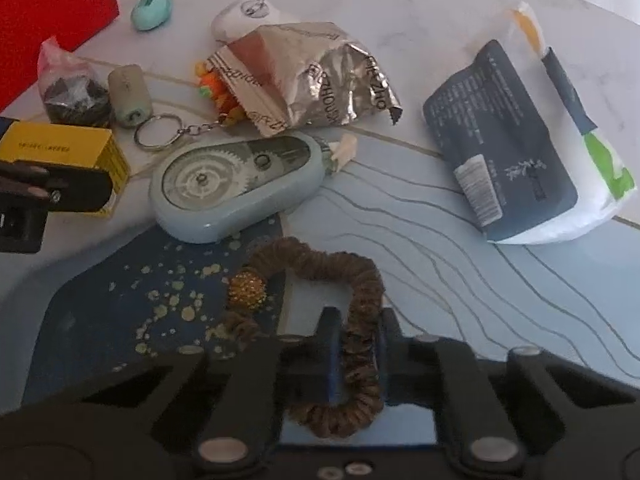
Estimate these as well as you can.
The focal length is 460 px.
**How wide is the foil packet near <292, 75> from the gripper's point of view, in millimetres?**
78 millimetres

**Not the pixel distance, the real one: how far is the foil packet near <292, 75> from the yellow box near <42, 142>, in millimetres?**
125 millimetres

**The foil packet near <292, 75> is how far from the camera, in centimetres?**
20.2 centimetres

